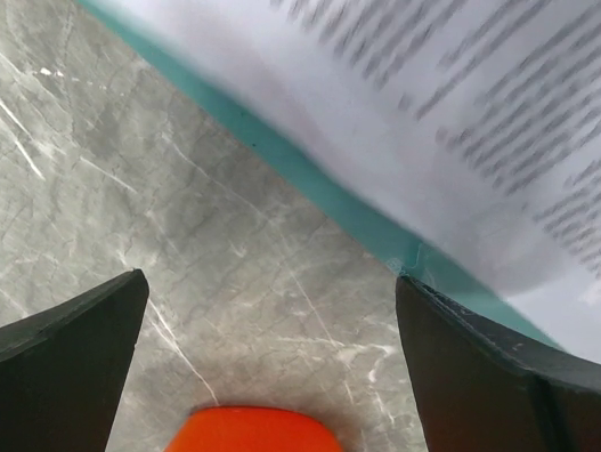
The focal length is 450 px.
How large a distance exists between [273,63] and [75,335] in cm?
8.1

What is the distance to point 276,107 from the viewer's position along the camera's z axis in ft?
0.40

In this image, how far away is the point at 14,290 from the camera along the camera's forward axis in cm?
19.0

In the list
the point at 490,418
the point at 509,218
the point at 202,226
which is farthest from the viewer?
the point at 202,226

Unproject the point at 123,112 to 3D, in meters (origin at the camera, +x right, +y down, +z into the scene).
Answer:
(-0.052, -0.033, 0.130)

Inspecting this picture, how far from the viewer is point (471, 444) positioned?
0.09 meters

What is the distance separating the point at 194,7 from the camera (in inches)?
4.29

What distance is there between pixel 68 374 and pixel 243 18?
0.09 meters

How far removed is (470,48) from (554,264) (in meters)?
0.07

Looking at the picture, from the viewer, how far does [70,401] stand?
9.7 centimetres

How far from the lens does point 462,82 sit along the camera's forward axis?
11.0 cm

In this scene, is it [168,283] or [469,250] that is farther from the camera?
[168,283]

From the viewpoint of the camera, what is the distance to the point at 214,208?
5.72 inches

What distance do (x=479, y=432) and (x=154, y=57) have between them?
11.7 cm

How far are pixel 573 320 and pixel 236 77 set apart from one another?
13.1 cm

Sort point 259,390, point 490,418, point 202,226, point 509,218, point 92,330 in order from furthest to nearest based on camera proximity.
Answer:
point 259,390 → point 202,226 → point 509,218 → point 92,330 → point 490,418

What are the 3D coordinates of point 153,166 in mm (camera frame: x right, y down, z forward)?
(-46, -19, 139)

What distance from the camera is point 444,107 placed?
0.374 ft

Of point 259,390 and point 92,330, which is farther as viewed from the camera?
point 259,390

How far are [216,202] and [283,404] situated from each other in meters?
0.11

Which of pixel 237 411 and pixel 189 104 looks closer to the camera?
pixel 189 104

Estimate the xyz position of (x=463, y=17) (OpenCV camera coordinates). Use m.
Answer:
(0.037, -0.047, 0.101)

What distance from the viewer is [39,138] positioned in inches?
5.52
